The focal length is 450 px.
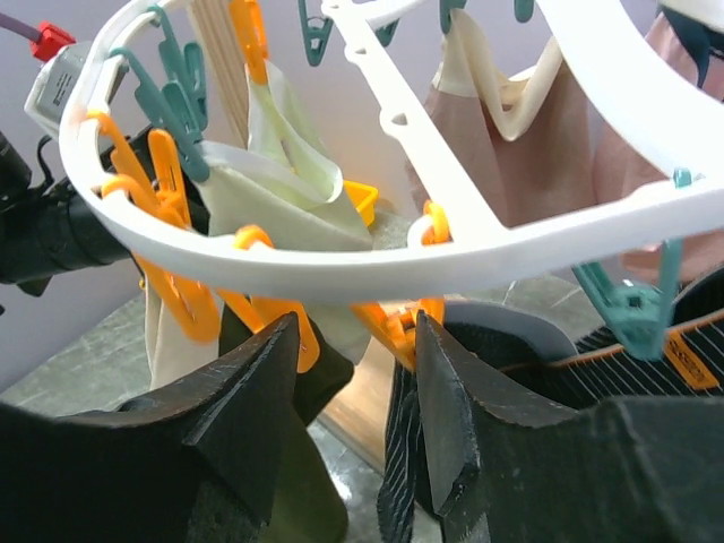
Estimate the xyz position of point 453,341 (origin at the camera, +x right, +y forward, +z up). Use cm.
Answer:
(2.2, 11.7, -1.9)

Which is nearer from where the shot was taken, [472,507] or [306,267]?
[472,507]

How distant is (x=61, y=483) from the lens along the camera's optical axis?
42mm

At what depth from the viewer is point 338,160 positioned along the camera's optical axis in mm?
873

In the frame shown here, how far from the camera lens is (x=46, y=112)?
243 mm

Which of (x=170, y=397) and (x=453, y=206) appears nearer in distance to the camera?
(x=170, y=397)

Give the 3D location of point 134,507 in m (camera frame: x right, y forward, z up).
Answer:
(-0.029, 0.055, -0.030)

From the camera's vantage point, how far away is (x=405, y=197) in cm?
83.0

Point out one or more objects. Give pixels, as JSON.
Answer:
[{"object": "ring", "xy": [373, 266]}, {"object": "orange clip", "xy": [396, 322]}]

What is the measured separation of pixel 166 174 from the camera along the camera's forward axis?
21.9 cm

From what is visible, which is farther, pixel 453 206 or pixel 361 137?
pixel 361 137

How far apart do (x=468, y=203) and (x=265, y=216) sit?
0.157 meters

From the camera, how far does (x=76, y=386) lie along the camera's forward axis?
673 mm

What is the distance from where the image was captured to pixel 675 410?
3.3cm

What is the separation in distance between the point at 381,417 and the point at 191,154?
0.417 meters

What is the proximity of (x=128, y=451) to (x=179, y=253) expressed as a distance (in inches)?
3.16

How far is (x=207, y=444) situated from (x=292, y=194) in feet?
0.694

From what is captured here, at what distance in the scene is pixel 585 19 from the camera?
157 millimetres
